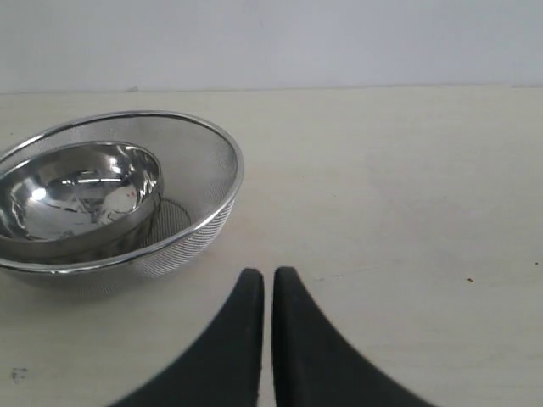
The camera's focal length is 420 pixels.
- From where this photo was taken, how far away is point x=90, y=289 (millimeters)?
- 296 mm, roughly.
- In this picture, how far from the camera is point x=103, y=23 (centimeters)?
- Somewhere near 61.1 cm.
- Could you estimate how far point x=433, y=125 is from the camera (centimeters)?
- I'd estimate 57.2 cm.
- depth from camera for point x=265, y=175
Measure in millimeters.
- About 480 mm from the camera.
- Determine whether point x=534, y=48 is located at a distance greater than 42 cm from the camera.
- Yes.
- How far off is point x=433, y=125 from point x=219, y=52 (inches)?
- Estimated: 13.1 in.
